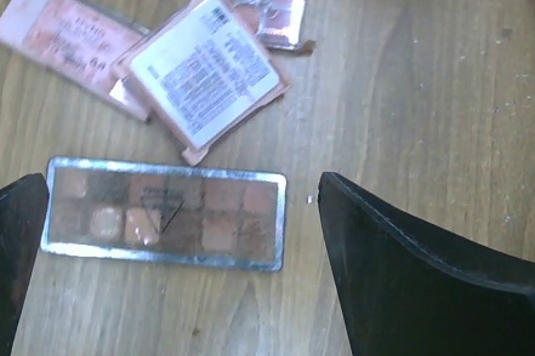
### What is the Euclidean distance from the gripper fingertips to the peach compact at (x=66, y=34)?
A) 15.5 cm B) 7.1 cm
A)

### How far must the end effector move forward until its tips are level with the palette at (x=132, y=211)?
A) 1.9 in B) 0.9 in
A)

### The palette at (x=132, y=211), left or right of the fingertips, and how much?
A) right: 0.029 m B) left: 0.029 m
B)

